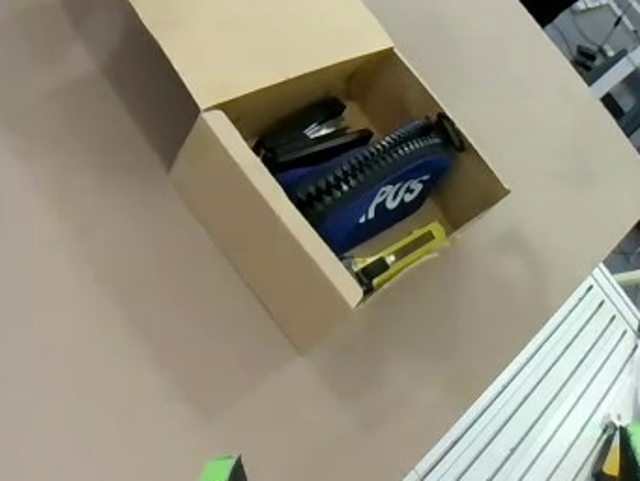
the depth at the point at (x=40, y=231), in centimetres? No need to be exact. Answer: 47 cm
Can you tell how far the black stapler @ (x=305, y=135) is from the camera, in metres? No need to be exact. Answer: 0.61 m
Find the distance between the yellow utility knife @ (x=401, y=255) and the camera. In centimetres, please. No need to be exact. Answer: 62 cm
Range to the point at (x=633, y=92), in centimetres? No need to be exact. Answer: 266 cm
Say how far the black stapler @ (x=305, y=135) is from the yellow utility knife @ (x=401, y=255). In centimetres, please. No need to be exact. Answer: 14 cm
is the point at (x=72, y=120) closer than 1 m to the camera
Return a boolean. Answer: True
